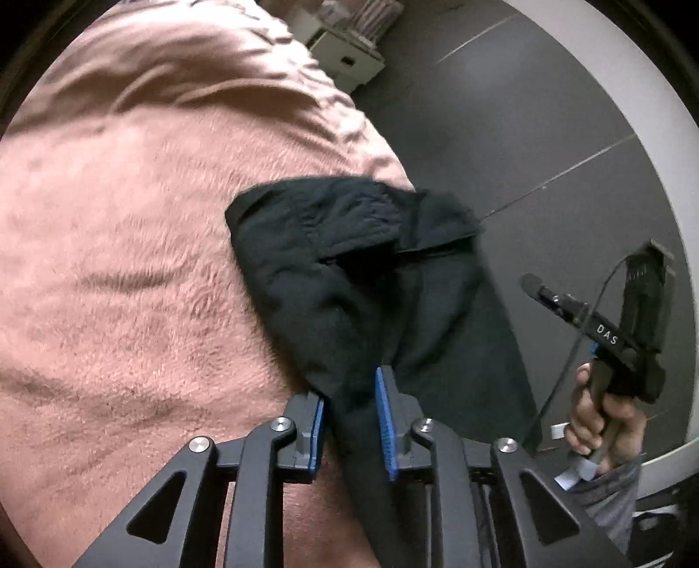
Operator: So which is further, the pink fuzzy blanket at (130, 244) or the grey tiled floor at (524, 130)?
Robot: The grey tiled floor is more distant.
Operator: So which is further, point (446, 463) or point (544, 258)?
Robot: Point (544, 258) is more distant.
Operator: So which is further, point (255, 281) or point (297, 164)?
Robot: Point (297, 164) is more distant.
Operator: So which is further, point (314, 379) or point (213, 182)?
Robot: Point (213, 182) is more distant.
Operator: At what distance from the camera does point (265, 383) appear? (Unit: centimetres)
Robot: That's 12.5 cm.
